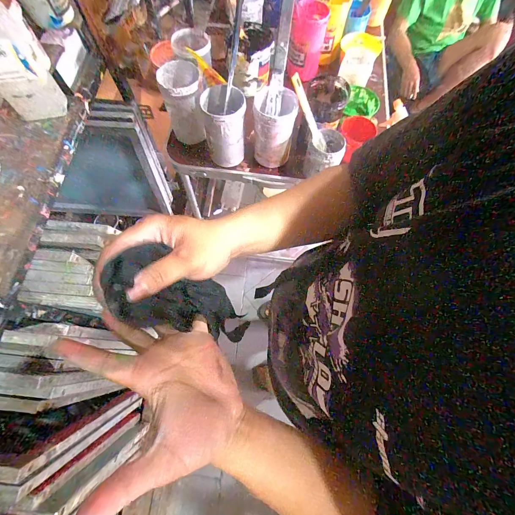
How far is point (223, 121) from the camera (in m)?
0.565
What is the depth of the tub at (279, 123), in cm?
61.3
